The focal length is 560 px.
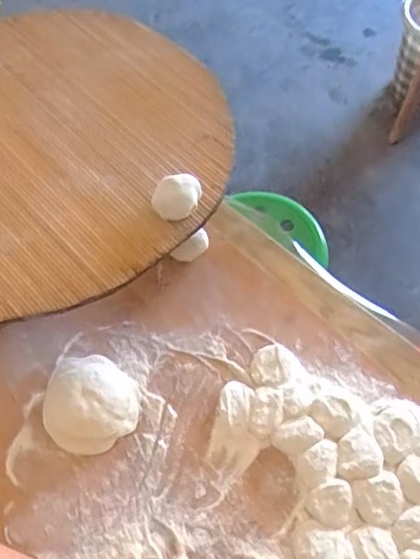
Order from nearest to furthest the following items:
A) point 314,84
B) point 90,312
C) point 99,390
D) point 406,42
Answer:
point 99,390 → point 90,312 → point 406,42 → point 314,84

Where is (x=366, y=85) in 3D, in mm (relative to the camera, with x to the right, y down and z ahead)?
(489, -608, 1791)

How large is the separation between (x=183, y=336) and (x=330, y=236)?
101.6cm

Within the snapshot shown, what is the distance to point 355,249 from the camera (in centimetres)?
154.0

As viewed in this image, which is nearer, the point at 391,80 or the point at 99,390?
the point at 99,390

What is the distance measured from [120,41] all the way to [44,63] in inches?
4.02

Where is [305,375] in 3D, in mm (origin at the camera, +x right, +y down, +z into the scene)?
(102, 104, 605)

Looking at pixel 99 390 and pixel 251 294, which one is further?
pixel 251 294

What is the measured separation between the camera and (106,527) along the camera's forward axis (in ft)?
1.776

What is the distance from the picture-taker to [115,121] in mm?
678

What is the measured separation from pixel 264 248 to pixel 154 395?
0.234m

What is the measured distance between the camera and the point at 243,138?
1760 millimetres

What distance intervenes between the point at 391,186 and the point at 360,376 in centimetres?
111.0

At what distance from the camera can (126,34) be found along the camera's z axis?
0.739 metres

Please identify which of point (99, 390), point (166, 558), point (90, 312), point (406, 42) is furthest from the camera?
point (406, 42)

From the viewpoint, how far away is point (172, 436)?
58.3cm

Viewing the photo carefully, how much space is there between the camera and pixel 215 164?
0.633 metres

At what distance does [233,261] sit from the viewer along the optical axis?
685mm

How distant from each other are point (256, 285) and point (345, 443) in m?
0.207

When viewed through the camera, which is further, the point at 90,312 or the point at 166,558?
the point at 90,312

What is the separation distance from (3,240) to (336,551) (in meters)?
0.450

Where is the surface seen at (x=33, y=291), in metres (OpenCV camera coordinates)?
(-0.175, 0.012, 0.555)

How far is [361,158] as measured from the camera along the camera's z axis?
171.6 cm
